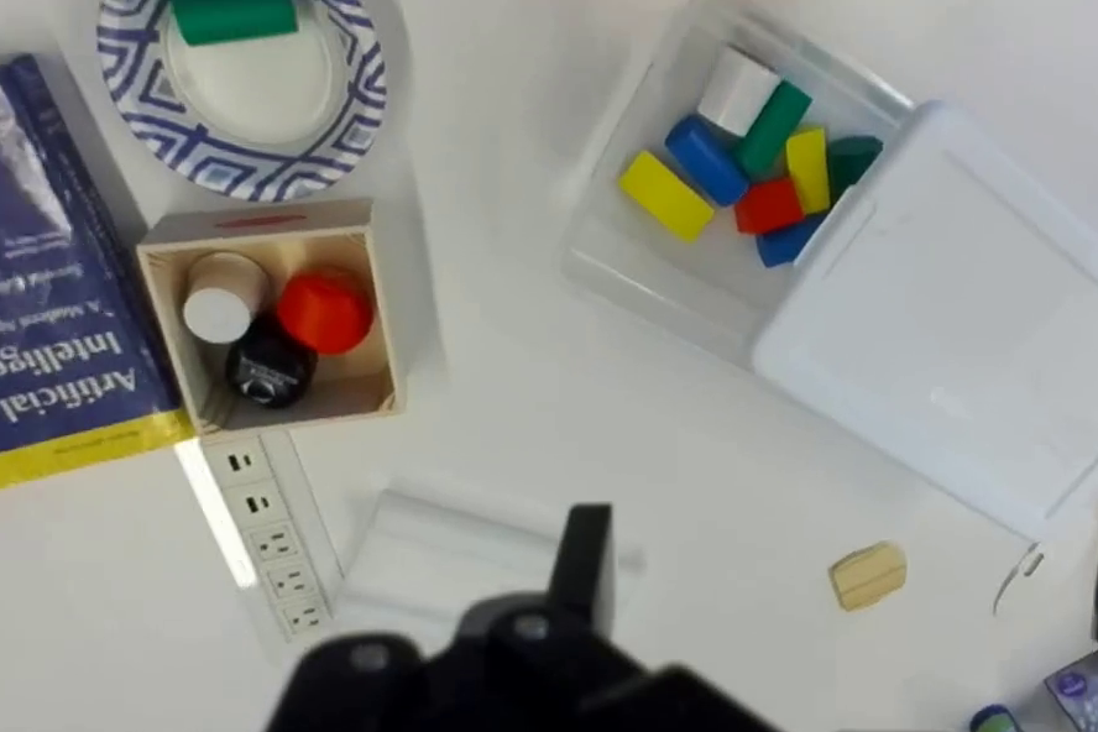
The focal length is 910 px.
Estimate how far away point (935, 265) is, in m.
0.614
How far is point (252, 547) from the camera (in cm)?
70.9
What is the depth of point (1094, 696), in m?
1.001
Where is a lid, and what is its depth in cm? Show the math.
Location: (971, 334)
Opposite edges: (883, 449), (1075, 218)
Size in the image = √((1075 − 883)² + (449 − 218)²) = 300 px
Actual size ≈ 20.8 cm
Depth = focal length × actual size / size in the image = 910 × 20.8 / 300 = 63.1 cm
